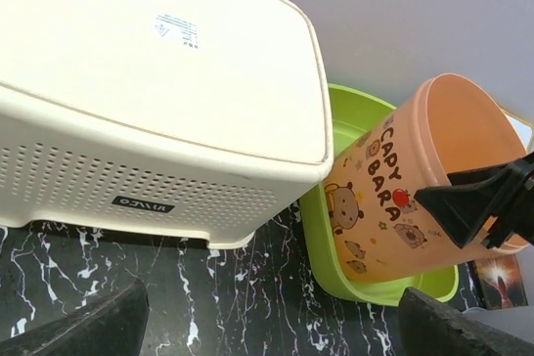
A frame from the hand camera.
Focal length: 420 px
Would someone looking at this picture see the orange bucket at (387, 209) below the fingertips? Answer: no
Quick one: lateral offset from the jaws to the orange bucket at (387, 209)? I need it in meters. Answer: right: 0.133 metres
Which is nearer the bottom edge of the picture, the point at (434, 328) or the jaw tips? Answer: the point at (434, 328)
